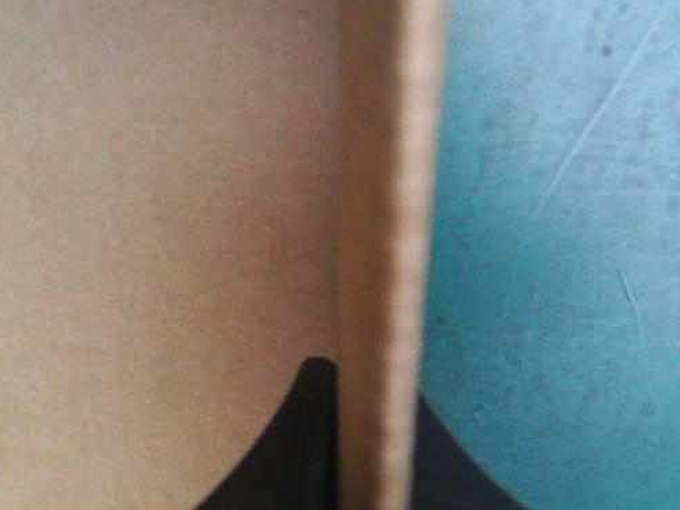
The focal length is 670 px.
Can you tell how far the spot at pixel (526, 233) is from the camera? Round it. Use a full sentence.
The distance between the camera and the spot at pixel (526, 233) comes out to 6 inches.
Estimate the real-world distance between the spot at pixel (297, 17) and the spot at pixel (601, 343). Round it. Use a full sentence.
The distance from the spot at pixel (297, 17) to the spot at pixel (601, 343) is 4 inches.
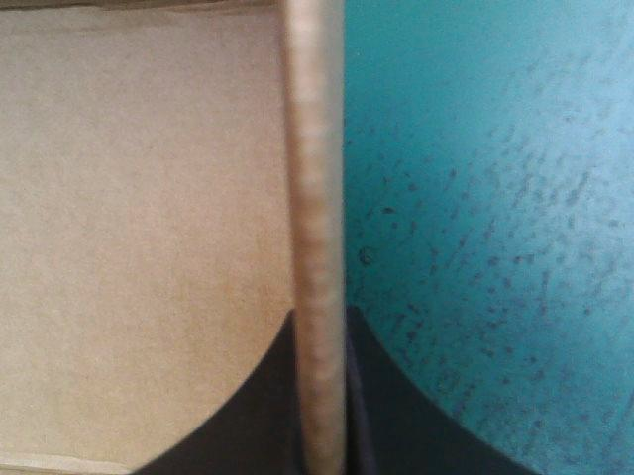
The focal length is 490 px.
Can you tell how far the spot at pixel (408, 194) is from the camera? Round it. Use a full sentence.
The distance between the camera and the spot at pixel (408, 194) comes out to 9 inches.
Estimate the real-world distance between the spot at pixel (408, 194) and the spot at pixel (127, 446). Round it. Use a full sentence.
The distance from the spot at pixel (408, 194) to the spot at pixel (127, 446) is 6 inches.
